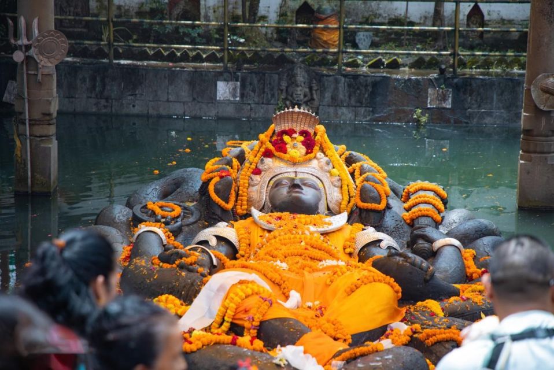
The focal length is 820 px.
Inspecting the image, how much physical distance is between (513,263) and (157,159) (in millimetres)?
8773

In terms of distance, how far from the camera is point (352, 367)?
408cm

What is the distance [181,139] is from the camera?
12461 mm

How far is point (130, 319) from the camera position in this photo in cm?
215

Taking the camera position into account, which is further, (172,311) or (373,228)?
(373,228)

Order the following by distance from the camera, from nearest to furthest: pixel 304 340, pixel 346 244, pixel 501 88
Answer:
1. pixel 304 340
2. pixel 346 244
3. pixel 501 88

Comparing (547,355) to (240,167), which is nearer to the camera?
(547,355)

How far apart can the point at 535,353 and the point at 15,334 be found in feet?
4.88

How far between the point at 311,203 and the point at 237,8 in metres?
13.4

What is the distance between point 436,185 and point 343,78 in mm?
7051

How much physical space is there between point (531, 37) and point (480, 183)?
2.31 meters

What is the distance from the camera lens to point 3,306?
2.14 metres

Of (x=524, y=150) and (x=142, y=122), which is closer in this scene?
(x=524, y=150)

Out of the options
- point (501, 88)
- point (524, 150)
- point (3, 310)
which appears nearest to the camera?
point (3, 310)

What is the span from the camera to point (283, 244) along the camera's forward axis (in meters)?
5.67

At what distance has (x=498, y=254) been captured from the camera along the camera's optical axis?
264 centimetres

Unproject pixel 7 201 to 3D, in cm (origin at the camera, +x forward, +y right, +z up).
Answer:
(886, -291, -18)

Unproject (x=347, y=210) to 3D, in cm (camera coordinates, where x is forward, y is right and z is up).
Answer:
(654, 56, -20)

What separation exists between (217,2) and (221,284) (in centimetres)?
1471

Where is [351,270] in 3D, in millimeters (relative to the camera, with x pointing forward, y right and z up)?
(5234, 473, -543)

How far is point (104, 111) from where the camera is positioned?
47.1ft

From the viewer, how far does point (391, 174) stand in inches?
411

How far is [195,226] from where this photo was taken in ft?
22.0
